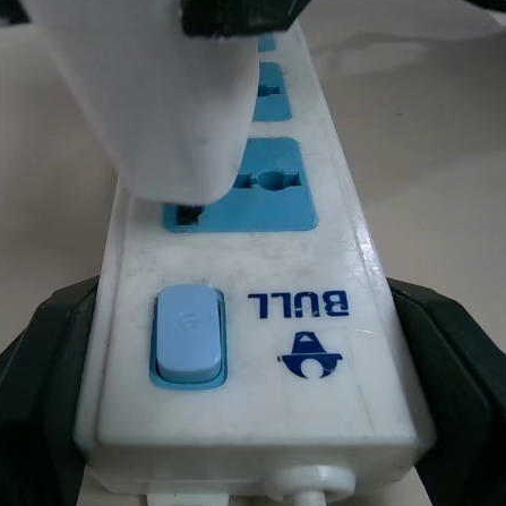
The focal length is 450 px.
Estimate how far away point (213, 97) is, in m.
0.063
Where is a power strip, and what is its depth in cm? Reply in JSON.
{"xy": [317, 408], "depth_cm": 6.9}
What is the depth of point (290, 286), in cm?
8.3
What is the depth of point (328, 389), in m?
0.071
